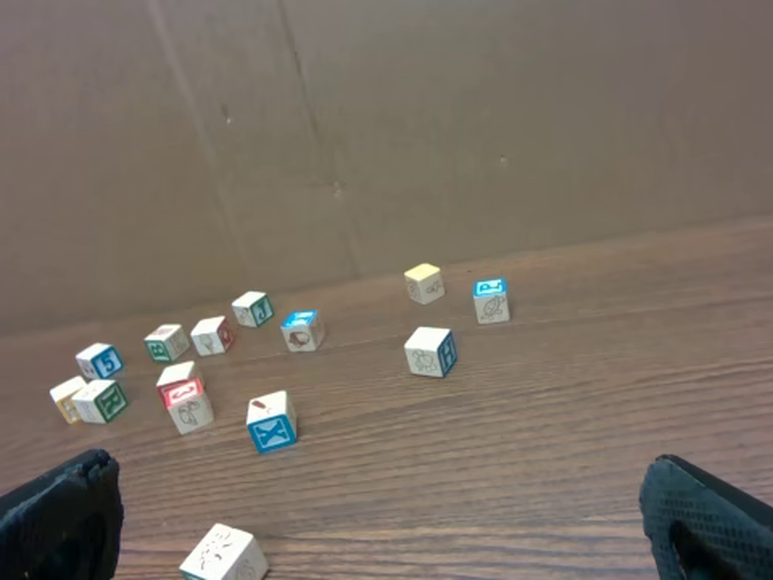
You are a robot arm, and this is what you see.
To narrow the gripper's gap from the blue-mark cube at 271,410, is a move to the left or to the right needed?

left

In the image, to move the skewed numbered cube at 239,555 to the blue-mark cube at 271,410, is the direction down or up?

up

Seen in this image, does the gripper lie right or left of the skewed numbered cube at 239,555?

right

